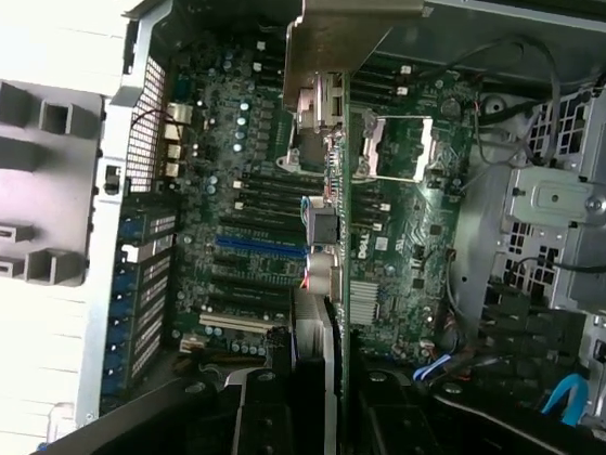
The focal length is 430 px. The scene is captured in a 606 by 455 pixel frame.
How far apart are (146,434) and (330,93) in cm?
9.6

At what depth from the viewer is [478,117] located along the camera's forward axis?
44.7 centimetres

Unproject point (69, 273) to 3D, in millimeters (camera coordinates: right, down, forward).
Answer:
(-243, 48, 435)

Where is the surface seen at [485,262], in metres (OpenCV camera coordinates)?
(0.197, 0.038, 0.469)

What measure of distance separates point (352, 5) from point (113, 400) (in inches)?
13.42

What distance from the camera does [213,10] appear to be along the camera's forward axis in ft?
1.214

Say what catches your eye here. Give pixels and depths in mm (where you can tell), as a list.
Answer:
- green motherboard [399, 260]: 450 mm
- drive cage [559, 200]: 370 mm
- gpu [333, 271]

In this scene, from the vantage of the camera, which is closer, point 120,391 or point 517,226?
point 120,391

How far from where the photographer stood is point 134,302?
0.333 m

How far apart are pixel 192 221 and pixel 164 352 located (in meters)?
0.138

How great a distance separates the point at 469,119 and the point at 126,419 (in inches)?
17.21

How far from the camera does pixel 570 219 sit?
14.66 inches

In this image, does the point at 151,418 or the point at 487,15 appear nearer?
the point at 151,418

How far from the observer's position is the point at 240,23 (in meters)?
0.394

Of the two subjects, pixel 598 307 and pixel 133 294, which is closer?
pixel 133 294

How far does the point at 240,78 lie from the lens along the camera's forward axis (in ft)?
1.393

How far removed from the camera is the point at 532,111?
1.485ft

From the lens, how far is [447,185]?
444mm
